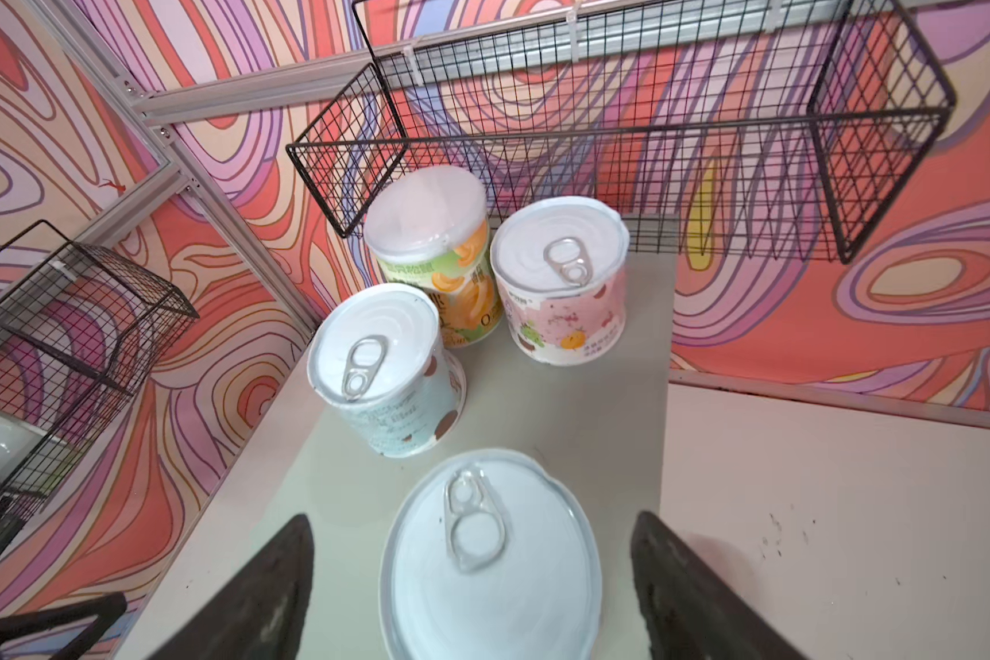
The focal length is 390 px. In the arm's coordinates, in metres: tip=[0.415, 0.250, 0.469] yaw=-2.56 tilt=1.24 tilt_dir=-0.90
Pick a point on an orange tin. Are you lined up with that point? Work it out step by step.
Orange tin: at (492, 560)
Going straight down, the gripper lands at: (499, 579)
Error right in the image ≈ -0.003 m
Error up in the image ≈ 0.005 m
Image right, in the arm's axes = (cos(yaw), sin(yaw)) = (cos(-2.56), sin(-2.56)) = (-0.836, -0.549)
Image up, in the arm's axes = (-sin(yaw), cos(yaw)) = (0.549, -0.836)
Move = error right · image right + error up · image up = -0.003 · (-0.836, -0.549) + 0.005 · (0.549, -0.836) = (0.005, -0.003) m
Goal = tip + move = (0.415, 0.250) + (0.005, -0.003) = (0.420, 0.247) m
Length of the move = √(0.005² + (-0.003)²) = 0.006 m
Lined up (within 0.02 m)? 0.006 < 0.02, so yes
